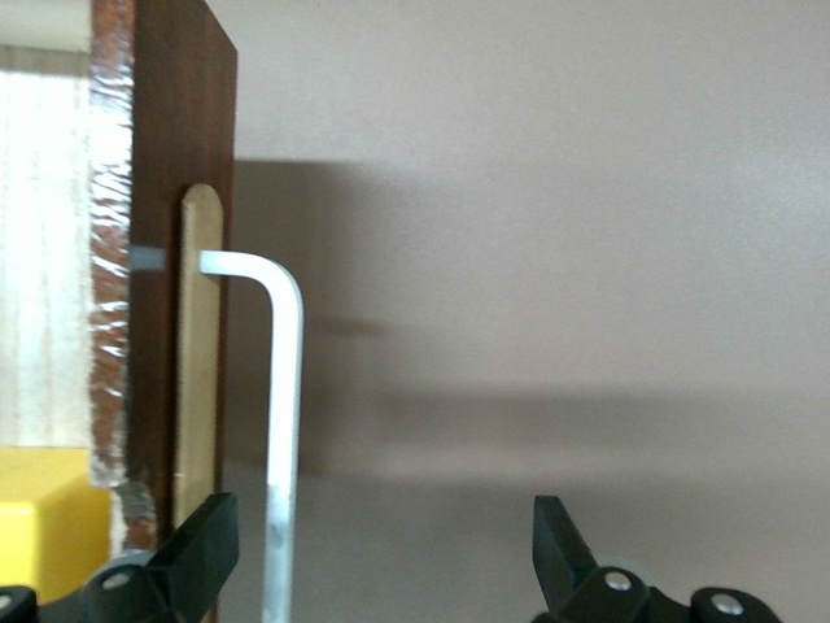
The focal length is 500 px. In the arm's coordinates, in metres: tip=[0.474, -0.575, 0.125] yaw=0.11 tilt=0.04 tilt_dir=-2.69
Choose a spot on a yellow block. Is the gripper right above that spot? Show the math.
Yellow block: pixel (47, 525)
Going straight down, the gripper lands at: (410, 398)
Offset right in the picture ≈ -0.100 m
Offset up in the picture ≈ 0.005 m (measured in the arm's xy plane; from this camera angle, the point appears below the landing spot)
Picture right, in the arm's axes = (cos(yaw), sin(yaw)) = (cos(0.11), sin(0.11)) = (0.994, 0.110)
Picture up, in the arm's axes = (-sin(yaw), cos(yaw)) = (-0.110, 0.994)
Move = offset right · picture right + offset up · picture up = -0.100 · (0.994, 0.110) + 0.005 · (-0.110, 0.994) = (-0.100, -0.006) m
Target = tip + move = (0.474, -0.575) + (-0.100, -0.006) = (0.374, -0.581) m
Length of the move = √((-0.100)² + (-0.006)²) = 0.100 m
Lined up (within 0.02 m)? 0.100 ≥ 0.02, so no
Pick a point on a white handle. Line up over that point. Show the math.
White handle: pixel (283, 428)
Going straight down, the gripper lands at: (410, 398)
Offset right in the picture ≈ -0.031 m
Offset up in the picture ≈ 0.031 m (measured in the arm's xy plane; from this camera angle, the point appears below the landing spot)
Picture right, in the arm's axes = (cos(yaw), sin(yaw)) = (cos(0.11), sin(0.11)) = (0.994, 0.110)
Picture up, in the arm's axes = (-sin(yaw), cos(yaw)) = (-0.110, 0.994)
Move = offset right · picture right + offset up · picture up = -0.031 · (0.994, 0.110) + 0.031 · (-0.110, 0.994) = (-0.034, 0.027) m
Target = tip + move = (0.474, -0.575) + (-0.034, 0.027) = (0.440, -0.548) m
Length of the move = √((-0.034)² + 0.027²) = 0.043 m
Lined up before the move (within 0.02 m)? 0.043 ≥ 0.02, so no
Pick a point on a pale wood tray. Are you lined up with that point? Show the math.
Pale wood tray: pixel (39, 258)
Going straight down, the gripper lands at: (410, 398)
Offset right in the picture ≈ -0.135 m
Offset up in the picture ≈ 0.084 m
Picture right, in the arm's axes = (cos(yaw), sin(yaw)) = (cos(0.11), sin(0.11)) = (0.994, 0.110)
Picture up, in the arm's axes = (-sin(yaw), cos(yaw)) = (-0.110, 0.994)
Move = offset right · picture right + offset up · picture up = -0.135 · (0.994, 0.110) + 0.084 · (-0.110, 0.994) = (-0.143, 0.069) m
Target = tip + move = (0.474, -0.575) + (-0.143, 0.069) = (0.331, -0.506) m
Length of the move = √((-0.143)² + 0.069²) = 0.159 m
Lined up (within 0.02 m)? 0.159 ≥ 0.02, so no
